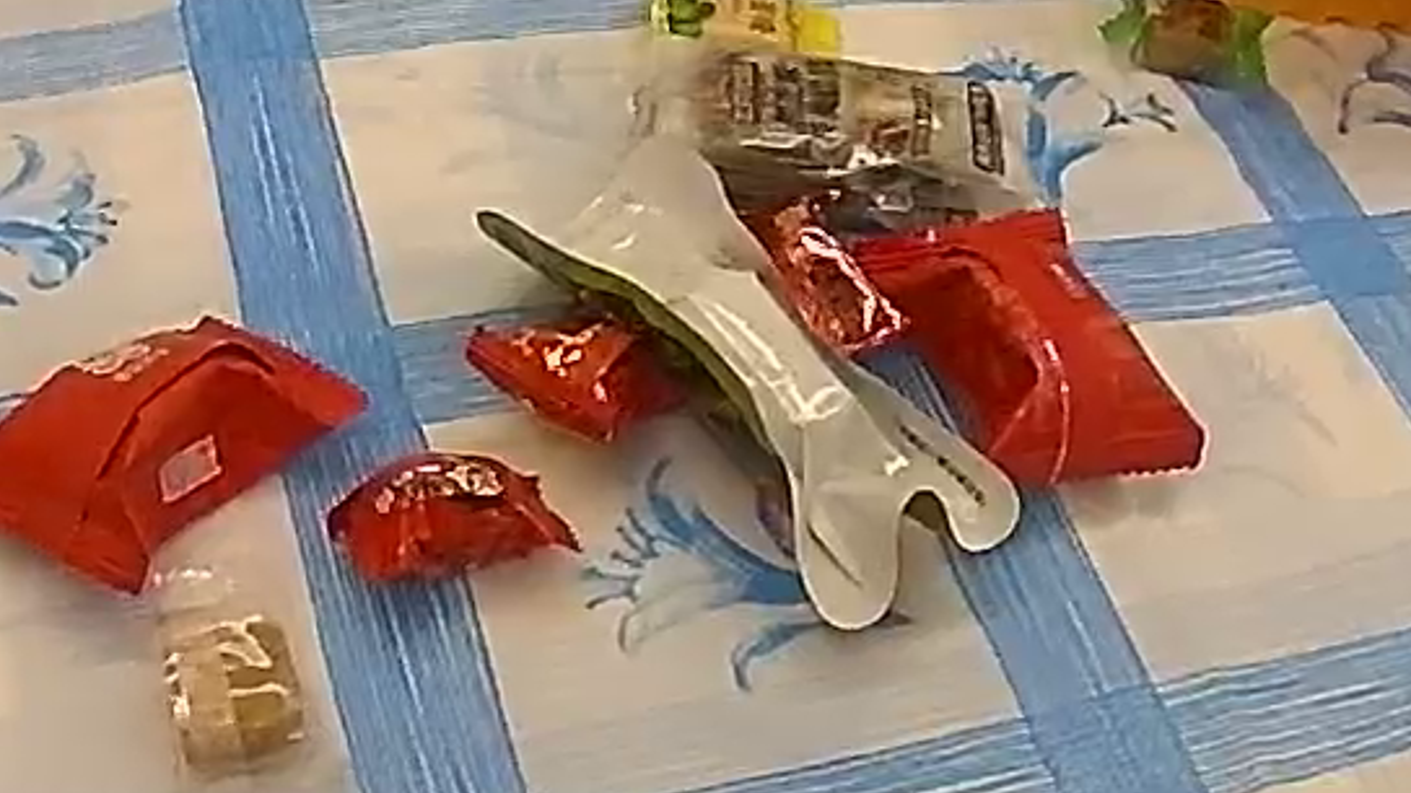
Input: The red snack packet at (123, 447): how wide?
a: 3.5 centimetres
b: 6.6 centimetres
Output: a
Input: In this picture, how far from the camera is the red snack packet at (123, 447)?
a: 16.6 centimetres
b: 32.0 centimetres
Output: b
